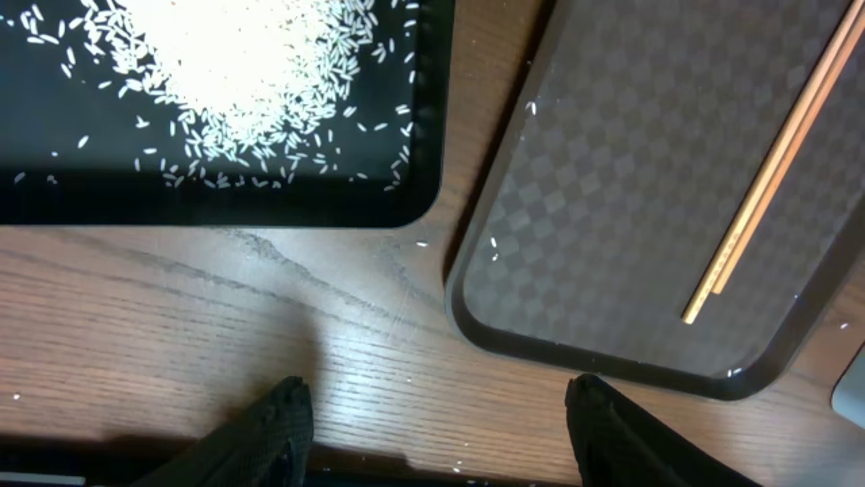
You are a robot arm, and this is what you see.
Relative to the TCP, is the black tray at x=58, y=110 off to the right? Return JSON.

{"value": false}

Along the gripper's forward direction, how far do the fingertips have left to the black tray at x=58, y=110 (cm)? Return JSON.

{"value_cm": 14}

